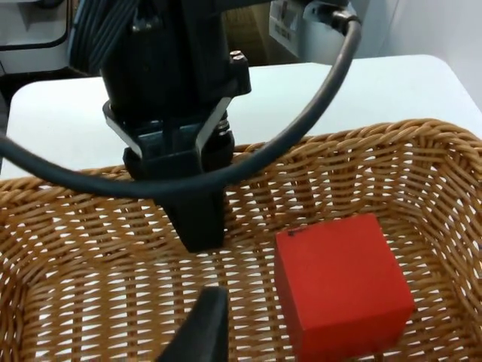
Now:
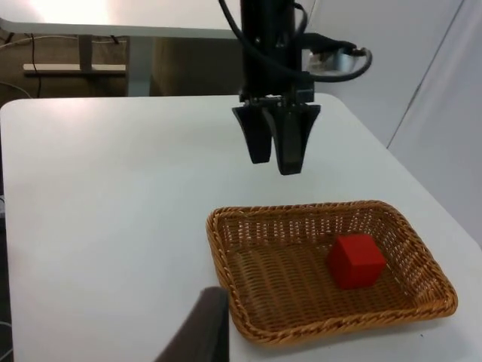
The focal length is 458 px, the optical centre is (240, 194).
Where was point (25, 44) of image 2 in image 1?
out of view
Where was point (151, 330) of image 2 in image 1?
out of view
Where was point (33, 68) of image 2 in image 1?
out of view
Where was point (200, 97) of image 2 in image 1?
[255, 67]
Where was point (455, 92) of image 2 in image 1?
out of view
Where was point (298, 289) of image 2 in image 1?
out of view
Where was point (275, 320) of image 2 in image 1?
out of view
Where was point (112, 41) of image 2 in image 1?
out of view
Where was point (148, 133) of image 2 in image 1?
hidden
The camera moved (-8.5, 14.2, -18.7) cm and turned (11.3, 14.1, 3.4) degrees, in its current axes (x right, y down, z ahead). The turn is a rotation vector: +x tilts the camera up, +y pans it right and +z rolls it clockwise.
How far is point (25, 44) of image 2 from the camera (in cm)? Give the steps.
In image 1: out of view, so can't triangulate
Depth ≈ 247.9 cm
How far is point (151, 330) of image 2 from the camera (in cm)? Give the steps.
In image 1: out of view, so can't triangulate
Depth ≈ 52.1 cm
